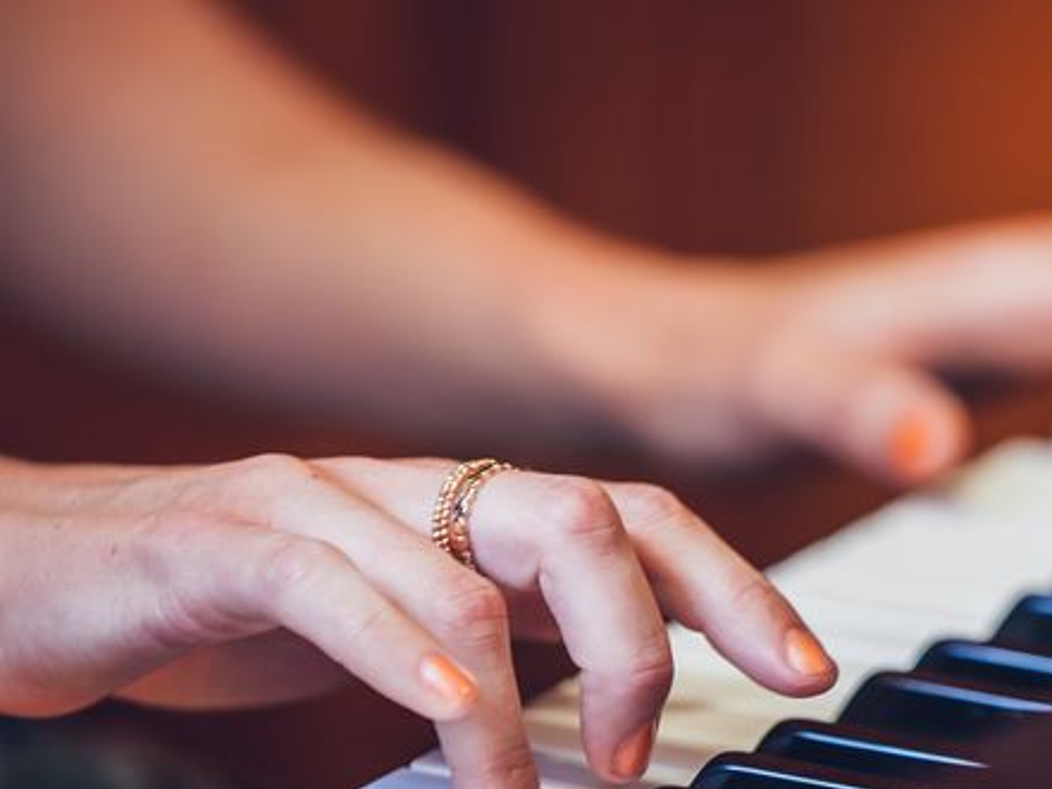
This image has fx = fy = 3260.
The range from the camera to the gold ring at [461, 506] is 0.629 meters.
